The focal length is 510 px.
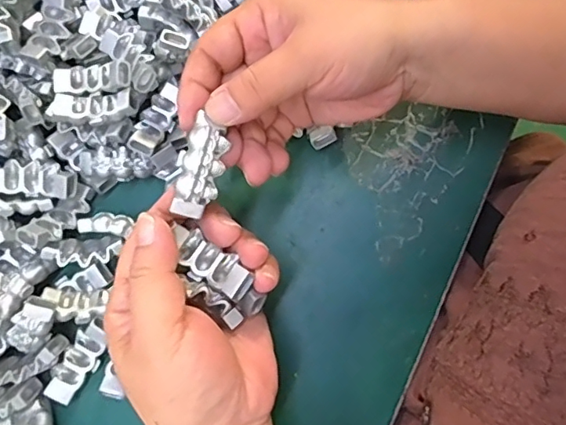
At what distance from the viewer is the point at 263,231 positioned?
0.318m

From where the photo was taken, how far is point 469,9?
235mm

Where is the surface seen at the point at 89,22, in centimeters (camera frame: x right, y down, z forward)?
(-12.0, -11.9, 31.1)

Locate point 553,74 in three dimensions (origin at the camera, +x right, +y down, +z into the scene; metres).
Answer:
(0.144, -0.073, 0.254)

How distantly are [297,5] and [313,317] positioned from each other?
177 millimetres

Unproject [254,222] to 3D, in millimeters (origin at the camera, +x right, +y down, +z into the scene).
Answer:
(-17, 5, 318)

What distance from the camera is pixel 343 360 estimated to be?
302 mm

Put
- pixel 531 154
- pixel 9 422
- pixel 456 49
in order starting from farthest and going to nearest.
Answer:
1. pixel 531 154
2. pixel 9 422
3. pixel 456 49

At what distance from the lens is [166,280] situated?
0.228 m

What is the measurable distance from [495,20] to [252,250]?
16.5 centimetres

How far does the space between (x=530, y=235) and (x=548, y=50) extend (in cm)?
9.8

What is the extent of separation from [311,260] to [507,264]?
0.384 feet

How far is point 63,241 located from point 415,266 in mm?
208

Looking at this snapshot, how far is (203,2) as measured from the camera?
0.980ft

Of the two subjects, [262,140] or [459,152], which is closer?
[262,140]

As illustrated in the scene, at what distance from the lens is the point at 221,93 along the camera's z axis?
231mm

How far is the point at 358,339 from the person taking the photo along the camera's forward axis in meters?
0.303

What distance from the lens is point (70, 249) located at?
0.315 metres

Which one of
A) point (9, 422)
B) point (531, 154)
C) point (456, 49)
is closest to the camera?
point (456, 49)

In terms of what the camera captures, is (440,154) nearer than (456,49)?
No

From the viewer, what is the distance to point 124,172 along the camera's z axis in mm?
308

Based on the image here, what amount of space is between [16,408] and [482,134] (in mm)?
307
